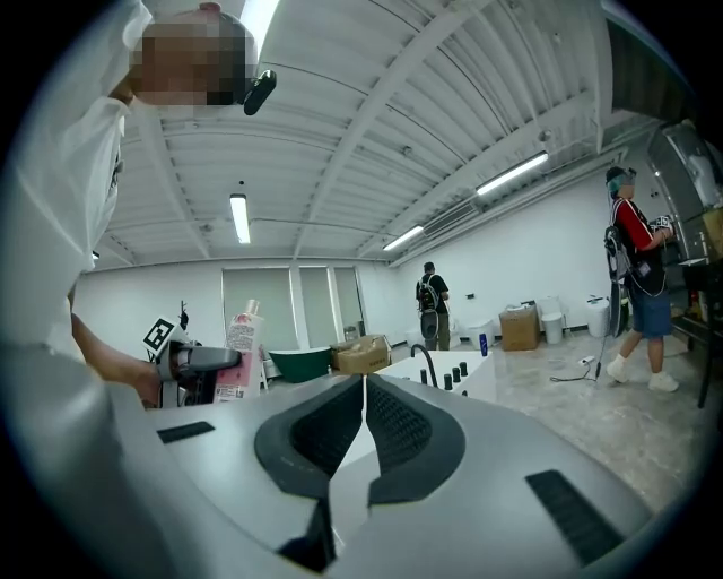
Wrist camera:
Find the distance between the spot at (480, 305) and the camera. [feet] The camera is 11.3 ft from the spot at (480, 305).
Camera distance of the spot at (303, 274)? [feet] 14.0 ft from the camera.
How far is the spot at (215, 273) from me, looking through this camera? [feet] That's 10.2 ft.
What's the depth to the spot at (374, 210)? [feet] I'd estimate 10.0 ft.
